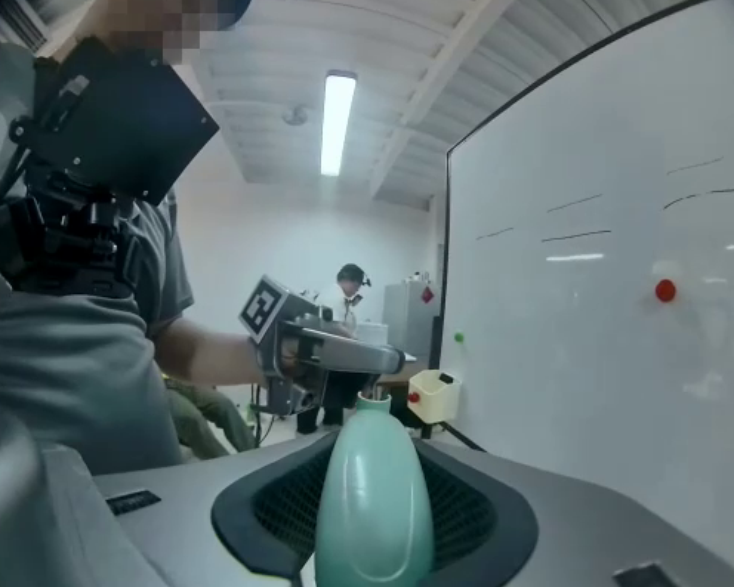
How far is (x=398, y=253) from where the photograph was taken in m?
3.572

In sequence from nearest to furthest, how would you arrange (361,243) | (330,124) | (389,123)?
(330,124)
(389,123)
(361,243)

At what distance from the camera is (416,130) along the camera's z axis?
81.93 inches

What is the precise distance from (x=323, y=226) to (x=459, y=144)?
284.1 cm

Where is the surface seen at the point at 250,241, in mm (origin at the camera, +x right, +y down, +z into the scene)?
(-1713, -789, 3122)

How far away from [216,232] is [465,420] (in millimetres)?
3777

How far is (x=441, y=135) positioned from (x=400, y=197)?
150.2 cm

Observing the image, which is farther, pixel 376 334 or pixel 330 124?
pixel 376 334

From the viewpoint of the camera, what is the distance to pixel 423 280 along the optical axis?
3008mm

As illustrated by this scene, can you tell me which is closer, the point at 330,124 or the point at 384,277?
the point at 330,124

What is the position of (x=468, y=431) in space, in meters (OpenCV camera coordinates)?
(0.304, 0.409, 0.557)

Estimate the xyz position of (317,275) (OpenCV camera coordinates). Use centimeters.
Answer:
(-73.0, -26.7, 327.5)

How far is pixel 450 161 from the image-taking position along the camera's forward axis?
31.09 inches

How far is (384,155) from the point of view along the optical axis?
271.4 cm

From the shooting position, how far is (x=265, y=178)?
125.45 inches

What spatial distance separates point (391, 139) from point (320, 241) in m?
1.699

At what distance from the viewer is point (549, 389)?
36.3 centimetres

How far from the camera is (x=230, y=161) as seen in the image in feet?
9.686

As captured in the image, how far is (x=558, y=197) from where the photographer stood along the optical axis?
0.392 m

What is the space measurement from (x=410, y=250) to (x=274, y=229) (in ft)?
7.027

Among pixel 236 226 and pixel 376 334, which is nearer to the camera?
pixel 376 334

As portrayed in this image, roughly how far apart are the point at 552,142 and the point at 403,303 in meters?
2.563

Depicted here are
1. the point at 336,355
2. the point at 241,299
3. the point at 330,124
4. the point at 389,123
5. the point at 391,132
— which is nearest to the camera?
the point at 336,355
